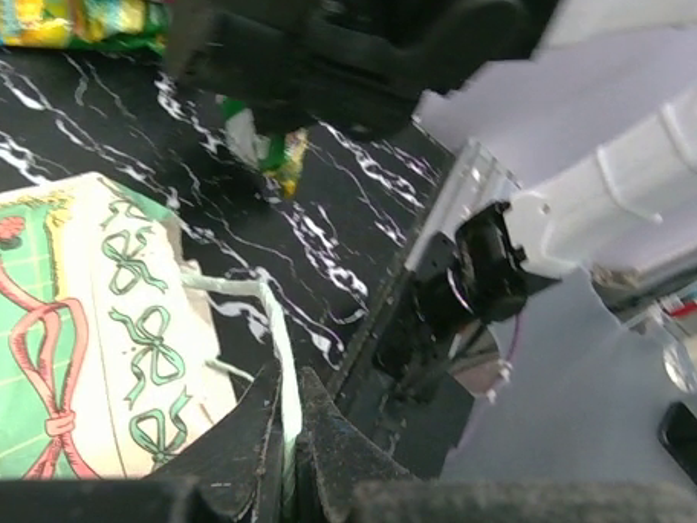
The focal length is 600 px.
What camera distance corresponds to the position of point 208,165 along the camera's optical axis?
54.1 cm

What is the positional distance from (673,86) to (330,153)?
37.6 cm

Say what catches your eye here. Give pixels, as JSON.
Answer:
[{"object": "white string handle", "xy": [266, 305]}]

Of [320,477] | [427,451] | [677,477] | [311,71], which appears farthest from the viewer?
[677,477]

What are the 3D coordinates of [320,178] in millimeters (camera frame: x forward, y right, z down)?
(617, -30, -84)

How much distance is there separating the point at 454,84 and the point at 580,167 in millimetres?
238

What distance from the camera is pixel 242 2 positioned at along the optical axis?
242 mm

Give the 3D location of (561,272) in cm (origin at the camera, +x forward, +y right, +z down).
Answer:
(50.4, 17.3, 1.0)

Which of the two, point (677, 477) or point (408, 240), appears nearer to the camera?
point (408, 240)

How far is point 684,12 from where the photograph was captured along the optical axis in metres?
0.28

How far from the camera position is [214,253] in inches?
19.74

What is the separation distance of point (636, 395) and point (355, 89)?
0.64m

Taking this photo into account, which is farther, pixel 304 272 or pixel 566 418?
pixel 566 418

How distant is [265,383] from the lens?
4.89 inches

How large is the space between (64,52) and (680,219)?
2.342 feet

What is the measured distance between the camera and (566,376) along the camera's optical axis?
27.45 inches

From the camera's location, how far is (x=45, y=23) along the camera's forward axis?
1.577 feet

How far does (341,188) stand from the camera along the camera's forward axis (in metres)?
0.63
